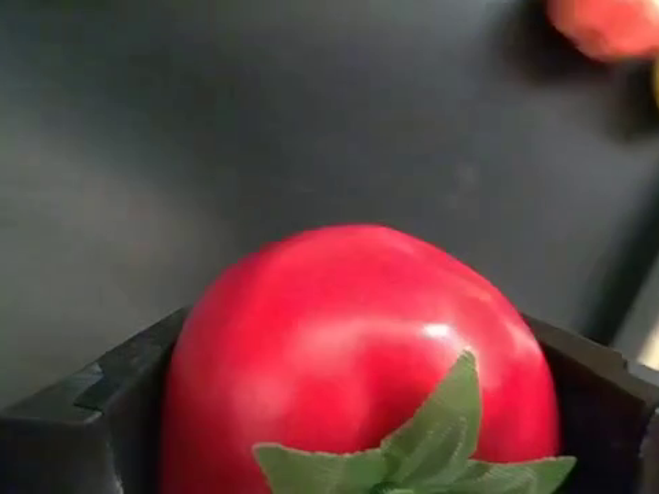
Question: distance from camera to point 380,287?
Answer: Depth: 73 mm.

Question: In this picture, how far from the camera is point 623,191?
Answer: The camera is 279 mm from point 623,191.

Question: Give the 3D distance separating point 380,287 and point 383,74.
Answer: It comes to 210 mm.

Question: distance camera point 383,74
Answer: About 254 mm from the camera.

Question: From this vantage point, how far off is point 221,421?
Answer: About 65 mm.

